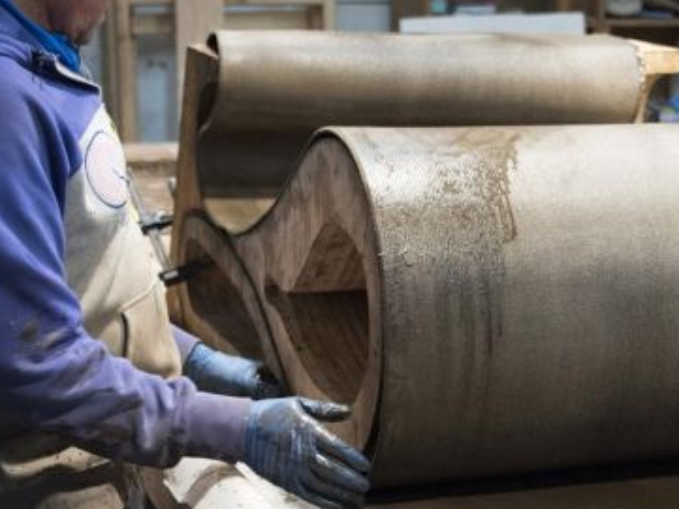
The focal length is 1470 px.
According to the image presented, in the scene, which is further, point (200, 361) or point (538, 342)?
point (200, 361)

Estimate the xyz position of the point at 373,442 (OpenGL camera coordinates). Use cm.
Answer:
(4, -24, -188)

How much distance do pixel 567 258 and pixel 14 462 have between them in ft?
2.50

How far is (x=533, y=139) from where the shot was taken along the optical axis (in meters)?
1.99

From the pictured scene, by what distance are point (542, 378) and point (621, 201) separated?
0.85 feet

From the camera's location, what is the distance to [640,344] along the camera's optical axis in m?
1.89

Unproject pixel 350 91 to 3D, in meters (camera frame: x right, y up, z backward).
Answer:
(0.02, 0.31, -2.83)

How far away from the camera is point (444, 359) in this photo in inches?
72.4

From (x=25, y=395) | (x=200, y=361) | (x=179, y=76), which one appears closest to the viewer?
(x=25, y=395)

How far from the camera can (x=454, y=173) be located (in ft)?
6.25

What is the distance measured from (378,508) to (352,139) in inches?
19.0

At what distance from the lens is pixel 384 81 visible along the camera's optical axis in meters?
2.83

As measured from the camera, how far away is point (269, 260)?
2.34 metres

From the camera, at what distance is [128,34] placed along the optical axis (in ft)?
17.2

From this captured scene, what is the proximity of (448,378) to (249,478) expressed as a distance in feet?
1.10

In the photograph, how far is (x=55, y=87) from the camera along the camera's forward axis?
185 cm

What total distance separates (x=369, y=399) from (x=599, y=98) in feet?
4.14

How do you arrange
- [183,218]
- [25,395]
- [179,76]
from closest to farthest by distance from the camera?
[25,395] < [183,218] < [179,76]

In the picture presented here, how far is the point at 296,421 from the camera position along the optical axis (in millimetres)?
1820

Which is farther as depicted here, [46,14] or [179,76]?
[179,76]

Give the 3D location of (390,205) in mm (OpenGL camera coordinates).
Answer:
(64, 61, -1852)

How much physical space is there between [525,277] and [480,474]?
0.28 metres
